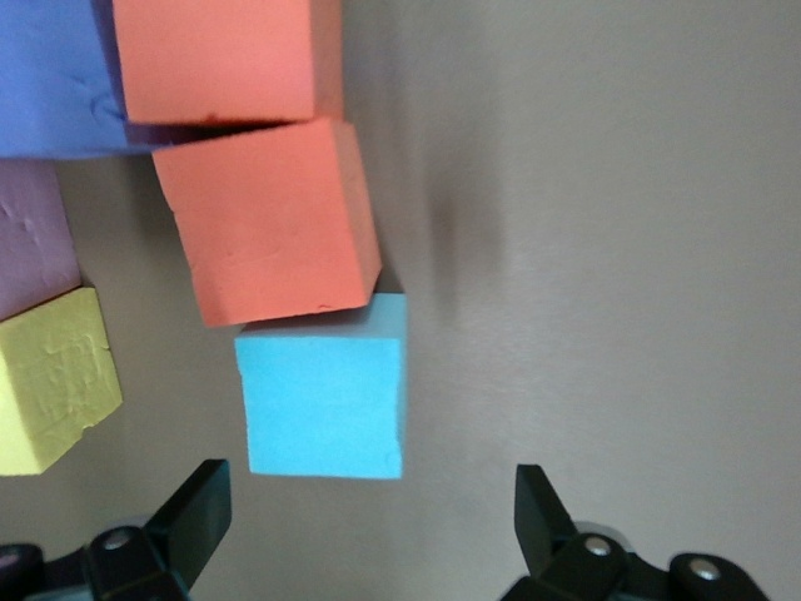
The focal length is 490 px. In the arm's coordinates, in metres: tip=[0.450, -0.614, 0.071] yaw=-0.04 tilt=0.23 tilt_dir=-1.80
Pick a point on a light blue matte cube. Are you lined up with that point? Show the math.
Light blue matte cube: at (323, 405)
Going straight down, the gripper lands at: (377, 464)
Gap right in the image ~ -0.019 m
Gap up in the image ~ 0.023 m
Image right, in the arm's axes = (cos(yaw), sin(yaw)) = (cos(-0.04), sin(-0.04)) = (0.999, -0.040)
Image up, in the arm's axes = (-sin(yaw), cos(yaw)) = (0.040, 0.999)
Move = gap right * image right + gap up * image up = -0.019 * (0.999, -0.040) + 0.023 * (0.040, 0.999) = (-0.018, 0.024) m
New position = tip + move = (0.450, -0.614) + (-0.018, 0.024) = (0.432, -0.590) m
Distance to move = sqrt((-0.018)**2 + 0.024**2) = 0.030 m
Lined up (within 0.02 m)? 0.030 >= 0.02, so no
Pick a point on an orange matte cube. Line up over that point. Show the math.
Orange matte cube: at (269, 220)
Going straight down, the gripper lands at: (377, 464)
Gap right in the image ~ -0.033 m
Gap up in the image ~ 0.088 m
Image right, in the arm's axes = (cos(yaw), sin(yaw)) = (cos(-0.04), sin(-0.04)) = (0.999, -0.040)
Image up, in the arm's axes = (-sin(yaw), cos(yaw)) = (0.040, 0.999)
Move = gap right * image right + gap up * image up = -0.033 * (0.999, -0.040) + 0.088 * (0.040, 0.999) = (-0.029, 0.089) m
New position = tip + move = (0.450, -0.614) + (-0.029, 0.089) = (0.421, -0.525) m
Distance to move = sqrt((-0.029)**2 + 0.089**2) = 0.094 m
Lined up before moving (within 0.02 m)? 0.094 >= 0.02, so no
